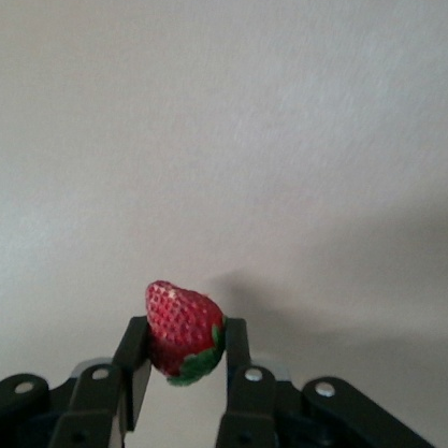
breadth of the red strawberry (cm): 2.7
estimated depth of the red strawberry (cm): 14.4
